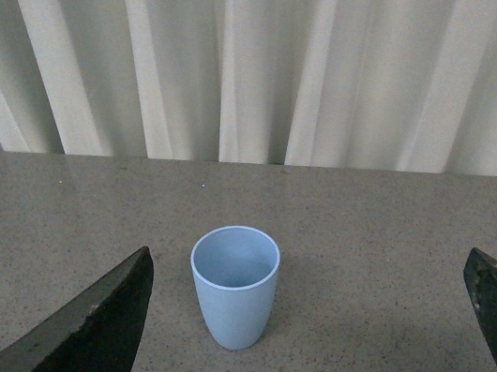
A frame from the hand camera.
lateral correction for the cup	Left.
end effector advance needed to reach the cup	21.7 cm.
